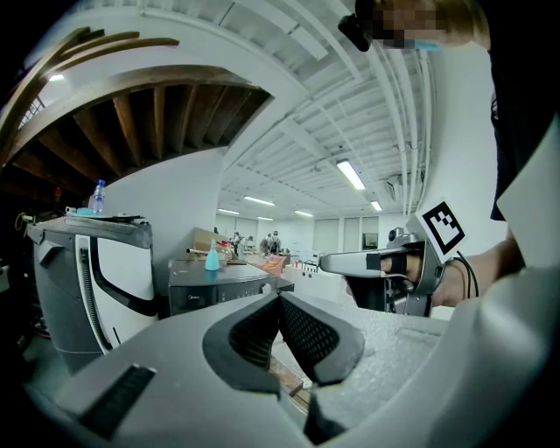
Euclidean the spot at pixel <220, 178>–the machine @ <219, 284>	204 cm.
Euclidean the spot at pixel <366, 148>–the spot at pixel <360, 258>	257 cm.
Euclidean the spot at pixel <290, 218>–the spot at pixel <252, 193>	204 cm.
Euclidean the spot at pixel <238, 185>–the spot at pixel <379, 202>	482 cm.
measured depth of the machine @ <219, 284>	56 cm.
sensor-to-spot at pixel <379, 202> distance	385 cm.
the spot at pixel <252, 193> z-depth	479 cm.
